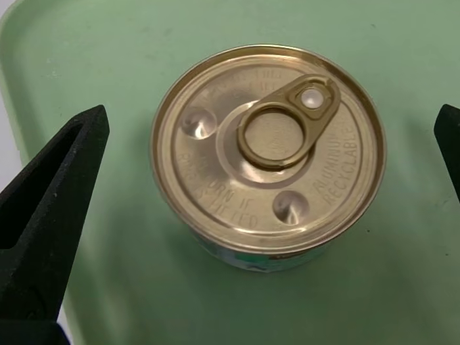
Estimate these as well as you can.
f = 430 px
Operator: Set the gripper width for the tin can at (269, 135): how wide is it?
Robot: 6.5 cm
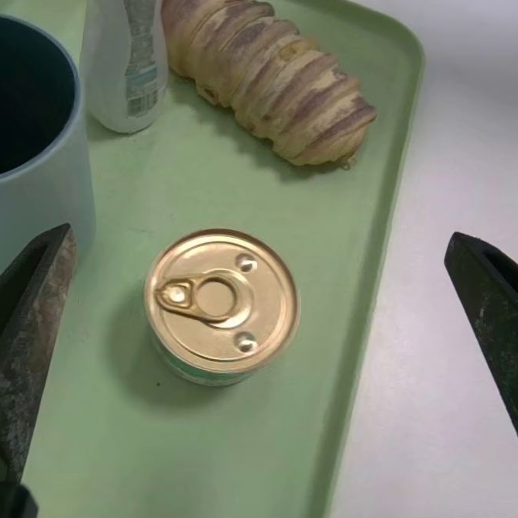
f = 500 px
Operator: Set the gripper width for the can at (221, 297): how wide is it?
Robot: 6.7 cm
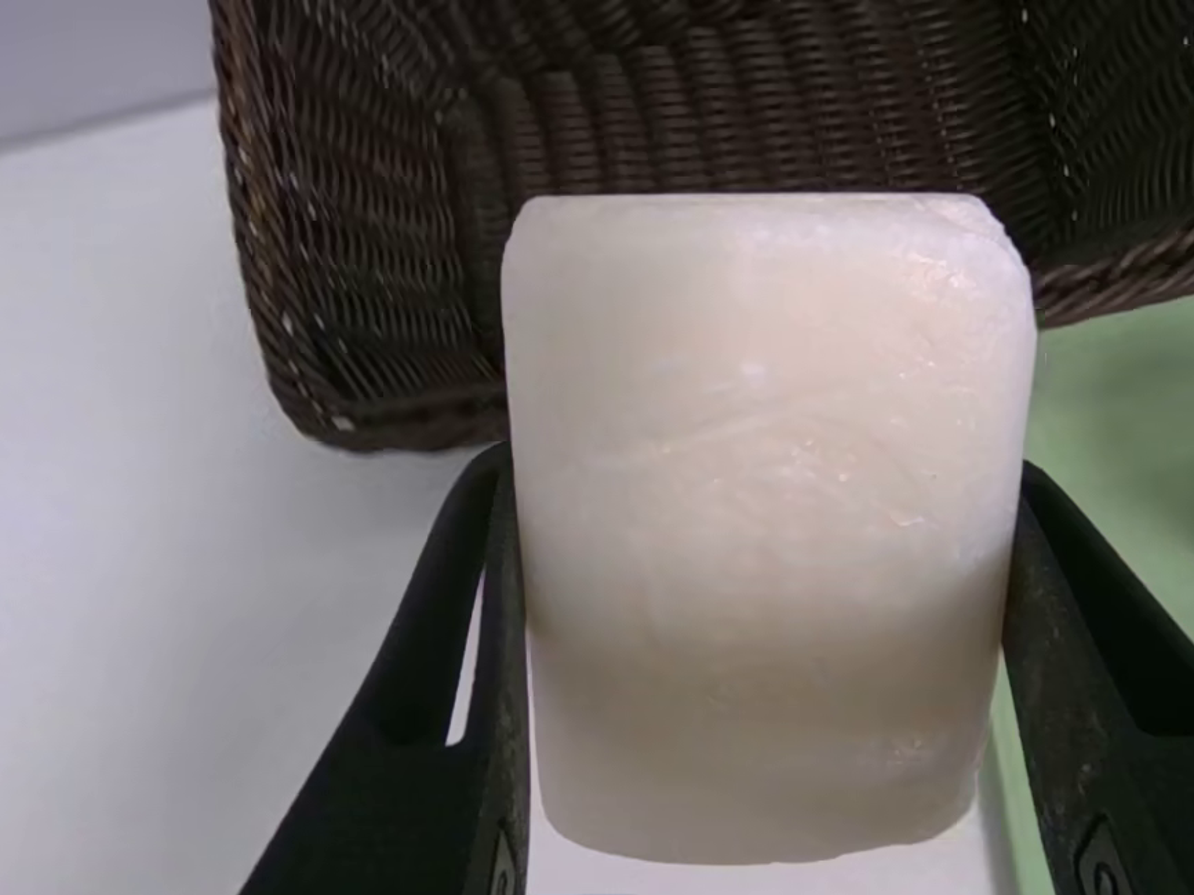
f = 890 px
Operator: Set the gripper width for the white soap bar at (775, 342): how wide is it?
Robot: 6.2 cm
